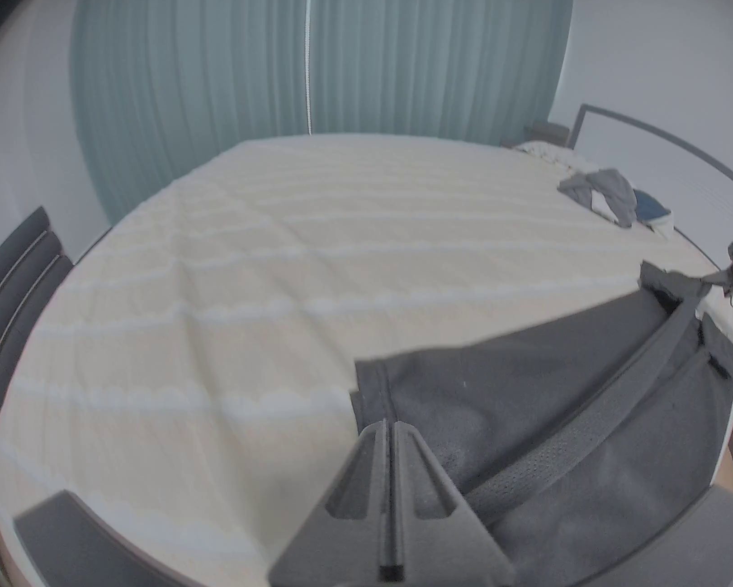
how much farther is the surface at (222, 245) compared to the surface at (309, 452) ~14 centimetres
what depth is the surface at (238, 427) at ~11 centimetres
Work out how far the surface at (393, 342) is from the camera's viewpoint. ~15 centimetres
